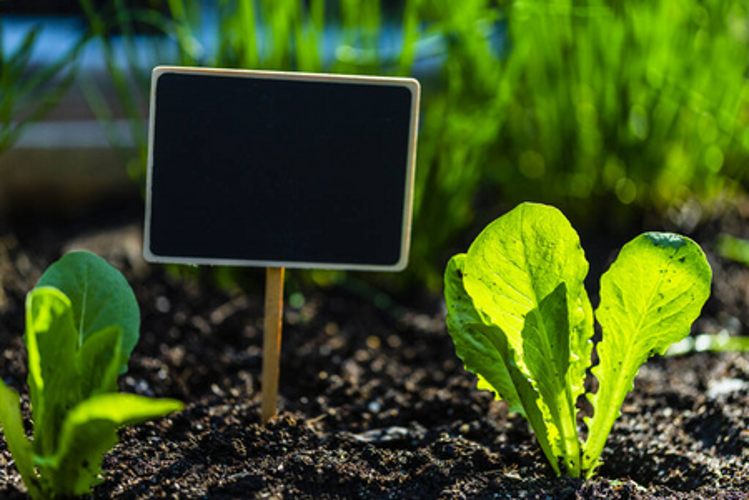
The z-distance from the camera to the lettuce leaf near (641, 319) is 48.2 cm.
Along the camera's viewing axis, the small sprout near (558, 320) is 46.9 cm out.
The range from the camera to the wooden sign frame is 51.6 cm.
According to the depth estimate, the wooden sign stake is 52.5 cm from the camera.
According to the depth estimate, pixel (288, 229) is 51.3 cm from the camera.
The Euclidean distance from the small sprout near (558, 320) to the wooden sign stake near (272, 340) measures 11.9 cm.
